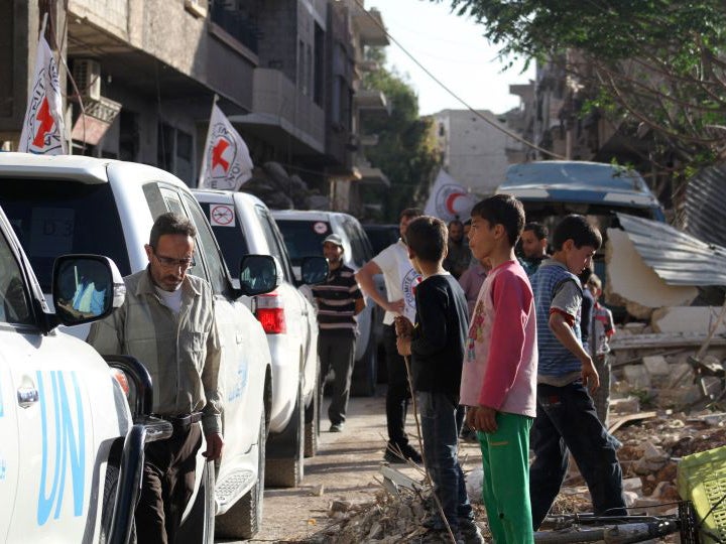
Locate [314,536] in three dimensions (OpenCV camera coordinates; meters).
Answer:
(-0.26, 1.39, 7.43)

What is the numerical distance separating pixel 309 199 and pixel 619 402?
74.2 ft

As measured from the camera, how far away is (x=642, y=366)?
647 inches

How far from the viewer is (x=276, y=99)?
32.0m

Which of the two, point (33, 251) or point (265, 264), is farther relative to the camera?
point (265, 264)

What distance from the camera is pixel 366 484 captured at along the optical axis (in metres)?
9.94

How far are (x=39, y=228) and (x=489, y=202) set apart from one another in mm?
1812

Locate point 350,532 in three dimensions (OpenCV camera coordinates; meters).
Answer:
(-0.06, 1.34, 7.26)

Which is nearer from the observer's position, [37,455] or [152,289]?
[37,455]

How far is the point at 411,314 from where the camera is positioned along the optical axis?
1051 centimetres

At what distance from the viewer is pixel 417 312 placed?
672 centimetres

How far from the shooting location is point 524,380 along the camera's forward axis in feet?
18.6

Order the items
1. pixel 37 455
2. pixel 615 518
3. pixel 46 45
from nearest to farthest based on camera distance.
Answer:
pixel 37 455 → pixel 615 518 → pixel 46 45

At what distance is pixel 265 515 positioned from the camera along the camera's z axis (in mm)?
8664

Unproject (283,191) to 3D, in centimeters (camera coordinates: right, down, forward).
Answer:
(-191, -194, 3419)

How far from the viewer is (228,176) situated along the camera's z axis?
59.5 ft

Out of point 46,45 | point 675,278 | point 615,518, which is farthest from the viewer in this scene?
point 675,278

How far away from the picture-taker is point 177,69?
70.2 ft

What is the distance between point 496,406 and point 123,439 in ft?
5.57

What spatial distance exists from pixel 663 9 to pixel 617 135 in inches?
814

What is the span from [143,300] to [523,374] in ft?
5.04

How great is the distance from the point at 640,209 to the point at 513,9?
6.18 m

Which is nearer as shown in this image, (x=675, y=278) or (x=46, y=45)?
(x=46, y=45)
